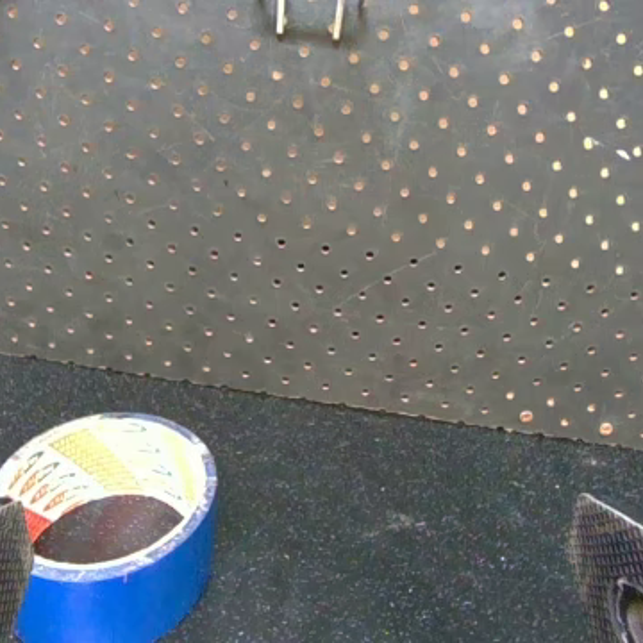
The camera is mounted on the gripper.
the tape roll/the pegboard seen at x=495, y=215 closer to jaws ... the tape roll
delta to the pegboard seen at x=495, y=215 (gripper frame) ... 4.0 inches to the right, 0.9 inches down, 9.5 inches forward
